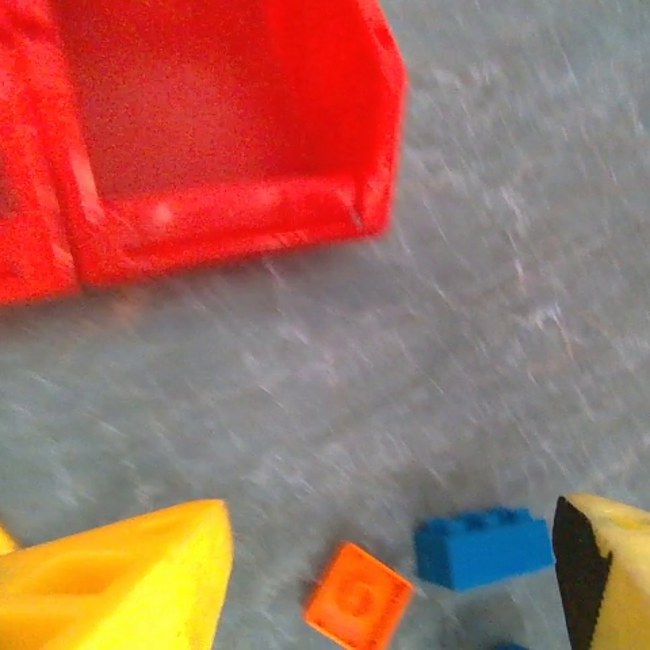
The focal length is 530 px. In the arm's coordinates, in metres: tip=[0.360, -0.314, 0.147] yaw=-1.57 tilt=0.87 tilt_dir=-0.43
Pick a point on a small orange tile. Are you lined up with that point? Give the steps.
Small orange tile: at (356, 597)
Going straight down, the gripper lands at: (246, 512)
Offset right in the image: about 0.042 m
Offset up in the image: about -0.032 m
Image right, in the arm's axes = (cos(yaw), sin(yaw)) = (cos(-1.57), sin(-1.57)) = (0.001, -1.000)
Image up, in the arm's axes = (-sin(yaw), cos(yaw)) = (1.000, 0.001)
Move = offset right * image right + offset up * image up = 0.042 * (0.001, -1.000) + (-0.032) * (1.000, 0.001) = (-0.032, -0.042) m
Target = tip + move = (0.360, -0.314) + (-0.032, -0.042) = (0.328, -0.356) m
Length of the move = sqrt((-0.032)^2 + (-0.042)^2) = 0.053 m
Lined up (within 0.02 m)? 0.053 >= 0.02, so no
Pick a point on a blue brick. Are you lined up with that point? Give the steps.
Blue brick: at (482, 546)
Going straight down, the gripper lands at: (246, 512)
Offset right in the image: about 0.085 m
Offset up in the image: about -0.014 m
Image right, in the arm's axes = (cos(yaw), sin(yaw)) = (cos(-1.57), sin(-1.57)) = (0.001, -1.000)
Image up, in the arm's axes = (-sin(yaw), cos(yaw)) = (1.000, 0.001)
Move = offset right * image right + offset up * image up = 0.085 * (0.001, -1.000) + (-0.014) * (1.000, 0.001) = (-0.014, -0.085) m
Target = tip + move = (0.360, -0.314) + (-0.014, -0.085) = (0.346, -0.399) m
Length of the move = sqrt((-0.014)^2 + (-0.085)^2) = 0.086 m
Lined up (within 0.02 m)? 0.086 >= 0.02, so no
